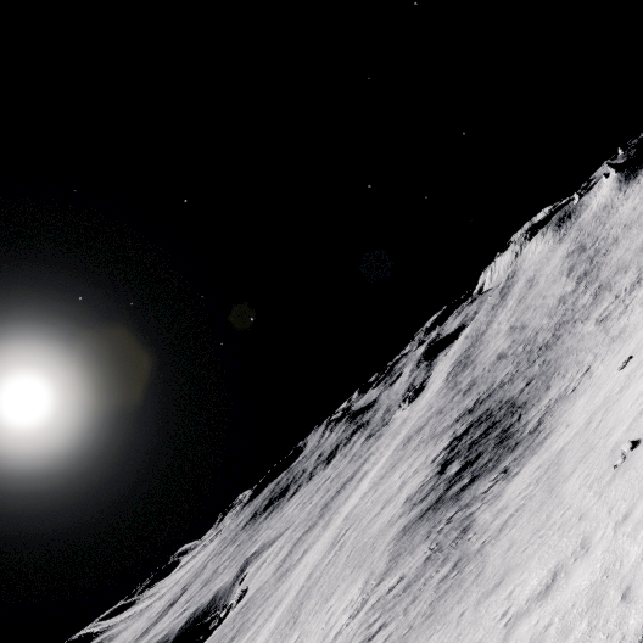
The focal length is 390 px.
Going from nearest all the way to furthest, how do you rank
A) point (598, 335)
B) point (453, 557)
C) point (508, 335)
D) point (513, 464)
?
point (453, 557) → point (513, 464) → point (598, 335) → point (508, 335)

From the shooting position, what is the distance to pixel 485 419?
3632cm

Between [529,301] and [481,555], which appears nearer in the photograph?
[481,555]

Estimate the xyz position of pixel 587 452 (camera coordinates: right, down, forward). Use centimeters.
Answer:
(875, 426, 1375)

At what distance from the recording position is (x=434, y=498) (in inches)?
1019

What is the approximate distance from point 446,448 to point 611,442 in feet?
82.6

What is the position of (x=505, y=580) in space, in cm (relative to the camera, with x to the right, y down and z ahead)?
(463, 649, 1064)

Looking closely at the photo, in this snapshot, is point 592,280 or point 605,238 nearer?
point 592,280

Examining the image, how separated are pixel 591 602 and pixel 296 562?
232ft

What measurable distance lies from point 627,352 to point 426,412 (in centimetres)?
5493

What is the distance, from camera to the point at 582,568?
26.2 feet

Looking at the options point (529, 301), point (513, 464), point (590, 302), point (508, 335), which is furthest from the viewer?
point (529, 301)

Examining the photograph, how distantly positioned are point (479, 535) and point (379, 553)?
1071 centimetres

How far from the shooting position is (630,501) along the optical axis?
839cm

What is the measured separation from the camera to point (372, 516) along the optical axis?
35416 millimetres

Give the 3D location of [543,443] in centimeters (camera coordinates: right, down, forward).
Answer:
(1115, 607, 2082)

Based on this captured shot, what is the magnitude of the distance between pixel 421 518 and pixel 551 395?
13.2 meters

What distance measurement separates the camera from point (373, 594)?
63.1 ft

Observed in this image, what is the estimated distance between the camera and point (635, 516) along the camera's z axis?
303 inches

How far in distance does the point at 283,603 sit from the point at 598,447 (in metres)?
44.0

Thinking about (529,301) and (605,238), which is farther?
(529,301)

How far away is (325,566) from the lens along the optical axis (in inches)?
1400

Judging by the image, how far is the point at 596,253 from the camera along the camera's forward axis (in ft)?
196
